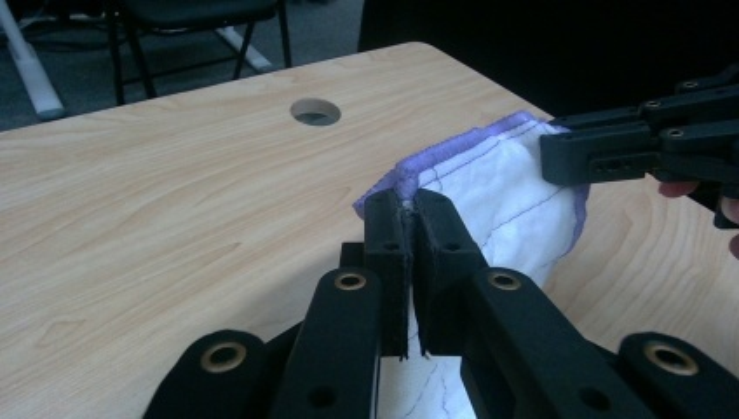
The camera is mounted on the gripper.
Prompt: Depth to point (635, 219), please.
Response: 34.3 cm.

Prompt: what is distance between point (635, 219) and point (11, 262)
Response: 46.8 cm.

Prompt: Ranking point (171, 54) and point (93, 117) by distance from the camera, which comes out farther?
Response: Point (171, 54).

Prompt: Estimate the distance between the camera and point (670, 276).
Response: 29.9 cm.

Prompt: Tell me the distance from the camera to point (276, 238).
Response: 26.1 cm.

Prompt: Tell me the distance from the viewpoint to point (628, 234).
Response: 32.6 cm.

Prompt: does the camera sit more than 49 cm from point (11, 262)
Response: No.

Prompt: Roughly how far is point (670, 276) from point (628, 234) in the actual scene?
Response: 4.4 cm.

